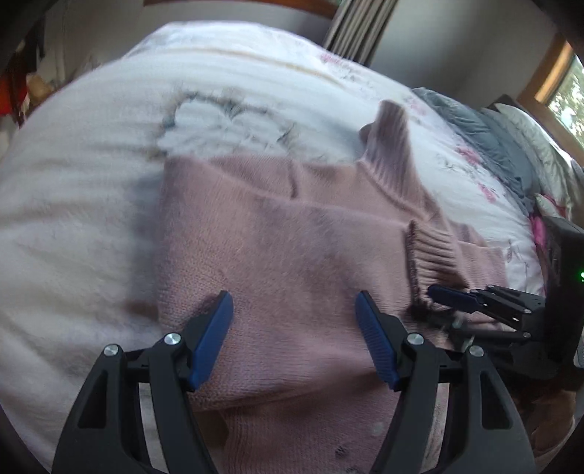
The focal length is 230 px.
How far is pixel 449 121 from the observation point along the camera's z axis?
2.534 ft

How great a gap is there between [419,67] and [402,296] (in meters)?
1.960

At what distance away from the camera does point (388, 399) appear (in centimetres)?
12.3

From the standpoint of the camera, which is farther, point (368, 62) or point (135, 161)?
point (368, 62)

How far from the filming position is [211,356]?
79 mm

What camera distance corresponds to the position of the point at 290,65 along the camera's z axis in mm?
418

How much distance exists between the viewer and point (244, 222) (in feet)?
0.483

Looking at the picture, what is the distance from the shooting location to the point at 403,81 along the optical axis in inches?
52.01

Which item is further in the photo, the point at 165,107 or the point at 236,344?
the point at 165,107

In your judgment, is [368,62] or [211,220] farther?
[368,62]

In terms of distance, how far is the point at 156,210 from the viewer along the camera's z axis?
0.458 feet

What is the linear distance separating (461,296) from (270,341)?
157mm

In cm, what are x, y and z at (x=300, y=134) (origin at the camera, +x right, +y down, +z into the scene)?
(1.0, -12.0, 24.7)

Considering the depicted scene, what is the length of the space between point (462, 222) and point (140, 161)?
1.540 ft

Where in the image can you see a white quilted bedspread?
(90, 181)

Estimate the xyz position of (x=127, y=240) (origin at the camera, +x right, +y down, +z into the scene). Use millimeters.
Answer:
(-110, 2, 122)

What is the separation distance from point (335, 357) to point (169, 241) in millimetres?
122

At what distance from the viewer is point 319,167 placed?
0.212m
